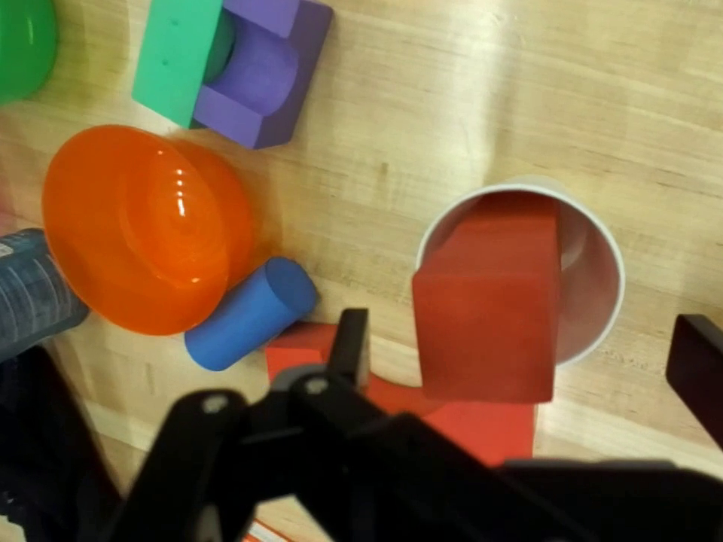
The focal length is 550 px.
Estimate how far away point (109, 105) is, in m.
0.338
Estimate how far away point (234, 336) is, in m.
0.315
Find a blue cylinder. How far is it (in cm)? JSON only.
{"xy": [251, 312], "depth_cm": 30.9}
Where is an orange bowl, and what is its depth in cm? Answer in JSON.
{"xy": [141, 233], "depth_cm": 35.2}
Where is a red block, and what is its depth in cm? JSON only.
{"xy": [483, 331], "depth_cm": 14.8}
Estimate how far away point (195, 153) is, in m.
0.296
